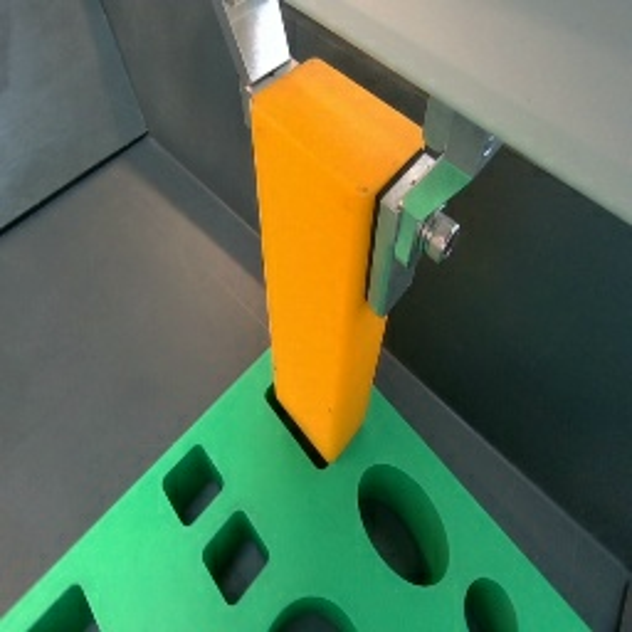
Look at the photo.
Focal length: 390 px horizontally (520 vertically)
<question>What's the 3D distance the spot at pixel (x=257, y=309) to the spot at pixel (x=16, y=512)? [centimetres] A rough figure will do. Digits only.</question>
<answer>20</answer>
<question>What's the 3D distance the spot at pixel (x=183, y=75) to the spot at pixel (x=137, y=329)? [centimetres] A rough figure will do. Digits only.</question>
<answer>18</answer>
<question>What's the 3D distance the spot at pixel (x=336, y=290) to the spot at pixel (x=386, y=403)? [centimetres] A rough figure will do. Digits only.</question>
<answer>13</answer>
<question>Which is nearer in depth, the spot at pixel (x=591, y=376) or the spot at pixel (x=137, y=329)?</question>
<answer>spot at pixel (x=591, y=376)</answer>
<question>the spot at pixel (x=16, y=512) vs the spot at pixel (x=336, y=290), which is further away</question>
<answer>spot at pixel (x=16, y=512)</answer>
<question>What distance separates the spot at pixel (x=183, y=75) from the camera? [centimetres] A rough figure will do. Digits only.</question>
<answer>36</answer>
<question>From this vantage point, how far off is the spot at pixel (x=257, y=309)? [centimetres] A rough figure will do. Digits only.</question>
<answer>33</answer>
